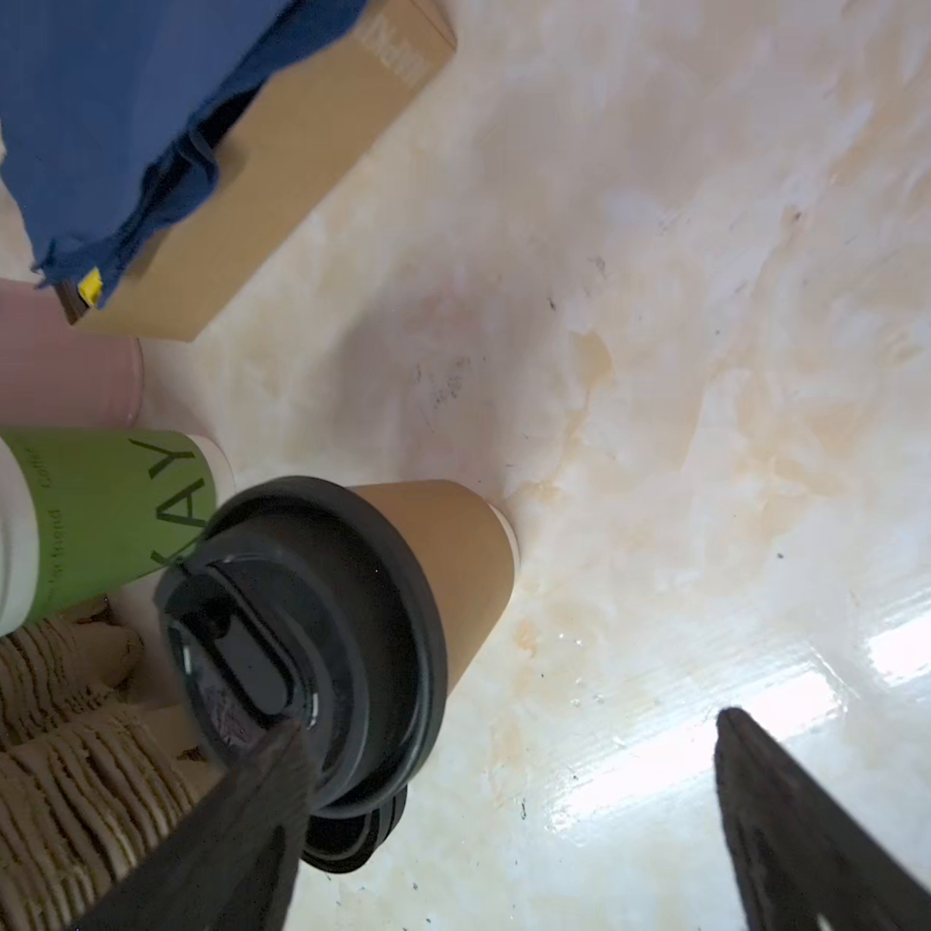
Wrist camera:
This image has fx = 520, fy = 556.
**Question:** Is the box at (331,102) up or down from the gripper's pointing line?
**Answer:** Up

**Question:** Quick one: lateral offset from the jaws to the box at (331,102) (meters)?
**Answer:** 0.073 meters to the left

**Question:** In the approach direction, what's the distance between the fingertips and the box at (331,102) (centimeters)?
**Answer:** Roughly 17.6 centimeters

